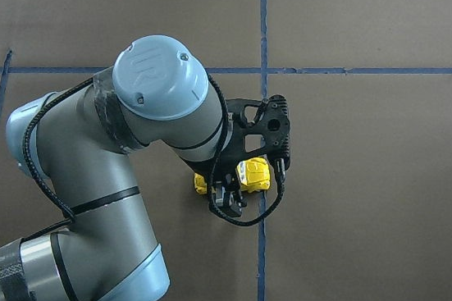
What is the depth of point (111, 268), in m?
0.53
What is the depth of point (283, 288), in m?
0.79
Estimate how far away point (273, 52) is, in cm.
90.8
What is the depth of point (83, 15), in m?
0.93
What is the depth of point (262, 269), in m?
0.79
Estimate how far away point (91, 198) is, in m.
0.53
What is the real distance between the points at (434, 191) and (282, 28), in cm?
35.0
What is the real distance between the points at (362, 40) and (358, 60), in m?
0.04
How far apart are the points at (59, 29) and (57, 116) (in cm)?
44.8
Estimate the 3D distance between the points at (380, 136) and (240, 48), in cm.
26.0
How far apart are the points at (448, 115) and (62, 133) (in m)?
0.57
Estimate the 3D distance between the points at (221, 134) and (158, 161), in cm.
27.2
